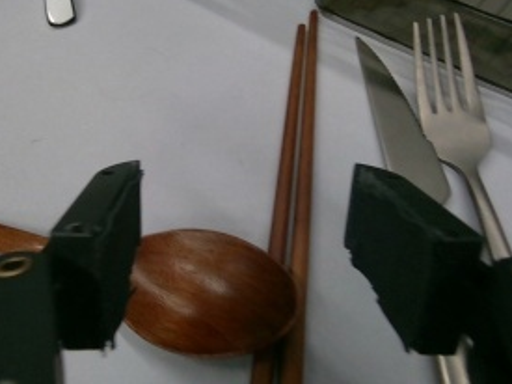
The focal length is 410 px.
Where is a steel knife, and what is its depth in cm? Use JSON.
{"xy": [401, 123], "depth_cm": 17.3}
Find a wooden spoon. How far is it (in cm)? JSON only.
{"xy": [200, 291], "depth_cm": 13.0}
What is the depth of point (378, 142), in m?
0.172
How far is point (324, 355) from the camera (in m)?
0.129
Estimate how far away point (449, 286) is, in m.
0.070
